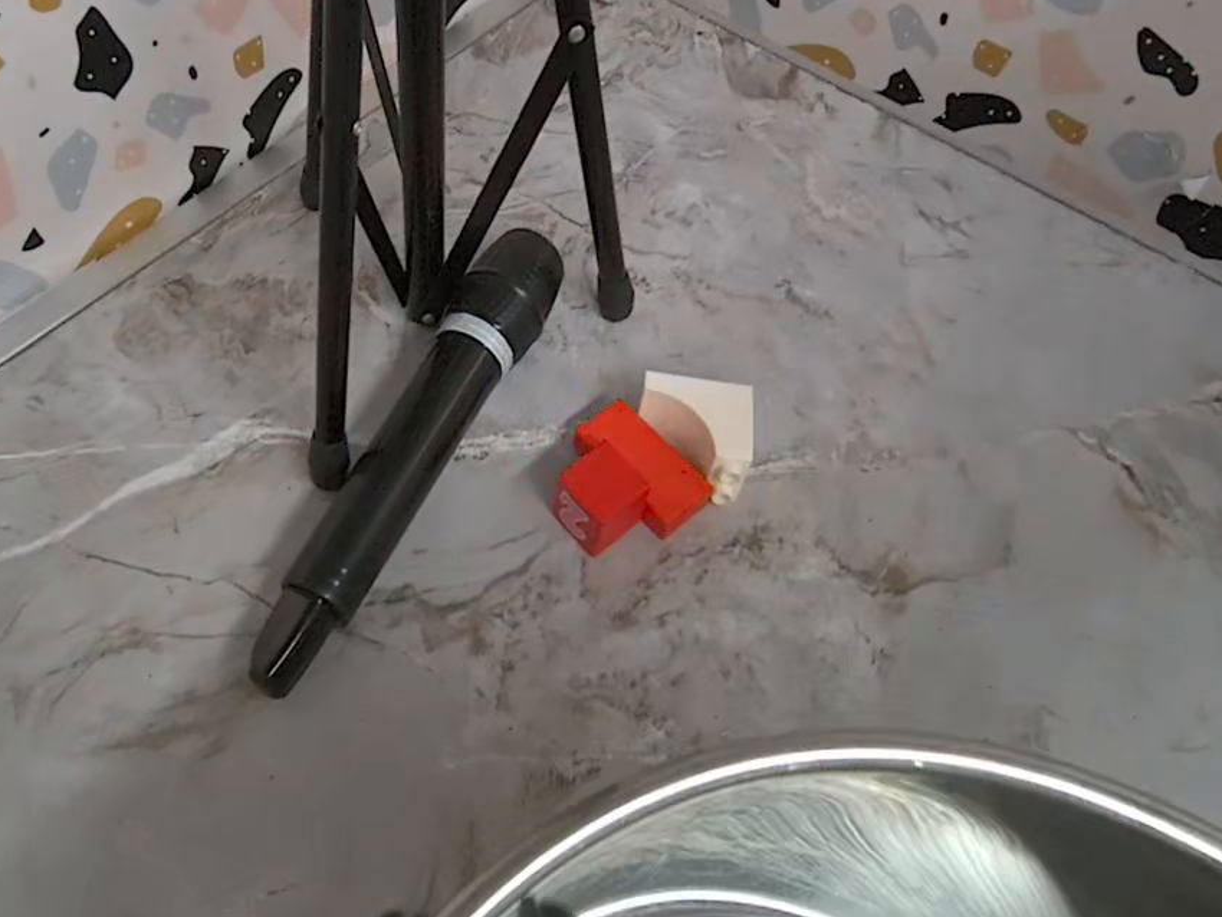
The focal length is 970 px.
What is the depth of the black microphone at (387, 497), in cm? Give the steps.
Physical size ≈ 22.6 cm
Edge pixels: (271, 694), (542, 236)
Apparent size = √((542 - 271)² + (694 - 236)²) = 532 px
Depth = focal length · physical size / apparent size = 970 · 22.6 / 532 = 41.2 cm
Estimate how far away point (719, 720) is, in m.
0.377
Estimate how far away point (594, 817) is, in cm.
19.6
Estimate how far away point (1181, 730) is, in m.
0.379
